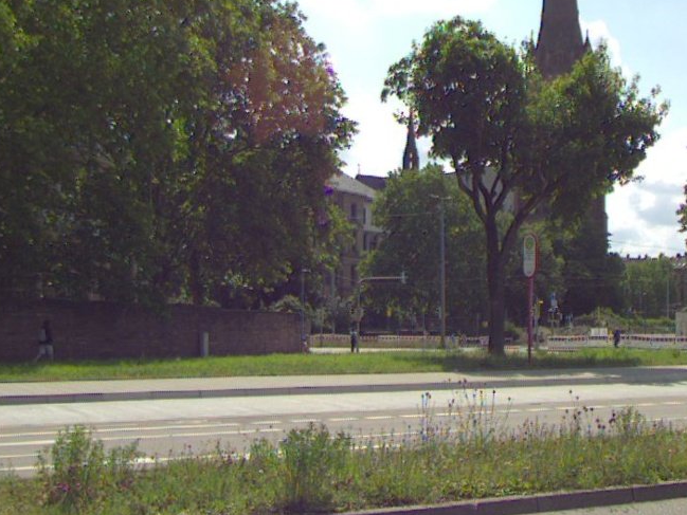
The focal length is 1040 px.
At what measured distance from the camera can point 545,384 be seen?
23.5 metres

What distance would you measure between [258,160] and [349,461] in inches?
1505

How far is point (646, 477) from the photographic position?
8.47 m

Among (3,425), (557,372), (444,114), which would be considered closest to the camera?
(3,425)

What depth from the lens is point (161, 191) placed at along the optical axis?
160 feet

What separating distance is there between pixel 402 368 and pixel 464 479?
1699 cm

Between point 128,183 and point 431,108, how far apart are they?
636 inches

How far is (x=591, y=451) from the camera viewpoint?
29.1ft

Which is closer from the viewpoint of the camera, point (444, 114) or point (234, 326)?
point (444, 114)

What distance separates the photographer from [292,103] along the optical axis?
161 feet

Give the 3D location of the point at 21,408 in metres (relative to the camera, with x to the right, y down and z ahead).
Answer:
(-5.34, 2.40, 17.06)

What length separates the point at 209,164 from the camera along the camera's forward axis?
43598 millimetres

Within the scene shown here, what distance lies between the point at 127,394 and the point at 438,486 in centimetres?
1271

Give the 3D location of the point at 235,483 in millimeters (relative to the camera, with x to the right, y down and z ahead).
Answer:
(-796, 1599, 7585)

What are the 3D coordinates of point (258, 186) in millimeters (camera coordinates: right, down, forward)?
(-3487, -2795, 42821)

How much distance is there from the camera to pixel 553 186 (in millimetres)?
34549

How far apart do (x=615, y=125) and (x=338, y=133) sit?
16209mm

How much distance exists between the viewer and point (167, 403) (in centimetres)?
1806

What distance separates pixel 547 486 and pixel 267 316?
156ft

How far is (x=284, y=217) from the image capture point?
45.4 meters

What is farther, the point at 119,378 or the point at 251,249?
the point at 251,249

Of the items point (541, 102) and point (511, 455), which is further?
point (541, 102)

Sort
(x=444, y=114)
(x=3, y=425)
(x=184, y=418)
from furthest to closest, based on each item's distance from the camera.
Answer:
1. (x=444, y=114)
2. (x=184, y=418)
3. (x=3, y=425)
